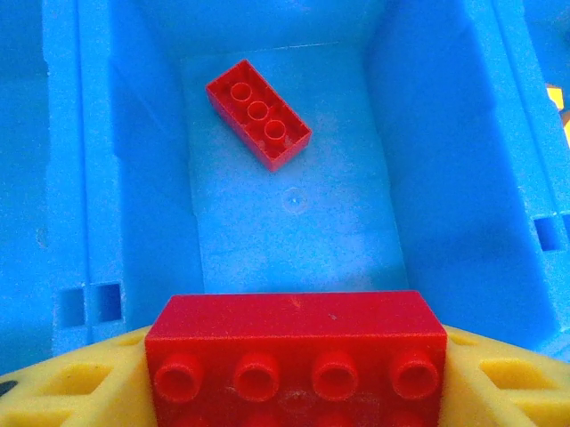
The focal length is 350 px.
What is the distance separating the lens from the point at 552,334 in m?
0.109

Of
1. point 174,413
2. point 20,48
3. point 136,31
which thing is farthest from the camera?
point 20,48

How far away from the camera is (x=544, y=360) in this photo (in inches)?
2.70

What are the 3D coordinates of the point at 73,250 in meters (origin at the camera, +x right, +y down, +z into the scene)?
(-0.066, 0.011, 0.107)

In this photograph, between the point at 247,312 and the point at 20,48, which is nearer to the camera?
the point at 247,312

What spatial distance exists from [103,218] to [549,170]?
0.148 m

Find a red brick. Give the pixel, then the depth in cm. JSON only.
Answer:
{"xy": [296, 342], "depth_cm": 7.4}

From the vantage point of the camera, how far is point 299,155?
23.0cm

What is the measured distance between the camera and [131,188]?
123 mm

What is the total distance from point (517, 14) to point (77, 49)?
0.529ft

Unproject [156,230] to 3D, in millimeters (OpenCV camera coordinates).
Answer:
(-54, 7, 142)

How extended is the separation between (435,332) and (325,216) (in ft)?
0.496

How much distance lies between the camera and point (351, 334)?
0.073 m

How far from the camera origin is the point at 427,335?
73 mm

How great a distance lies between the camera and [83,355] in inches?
2.89

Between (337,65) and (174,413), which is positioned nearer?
(174,413)

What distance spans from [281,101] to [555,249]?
0.155 meters

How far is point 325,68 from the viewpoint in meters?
0.242
